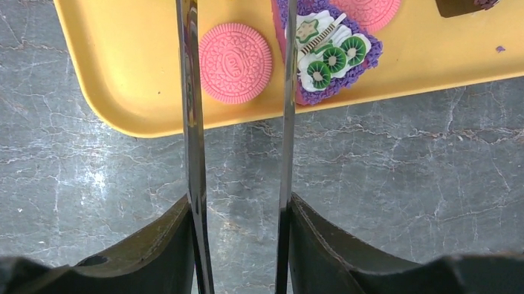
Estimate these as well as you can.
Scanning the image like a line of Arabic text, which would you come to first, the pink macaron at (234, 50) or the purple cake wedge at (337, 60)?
the purple cake wedge
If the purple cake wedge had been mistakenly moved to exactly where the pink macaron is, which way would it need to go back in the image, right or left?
right
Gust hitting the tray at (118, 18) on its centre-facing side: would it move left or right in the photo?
left
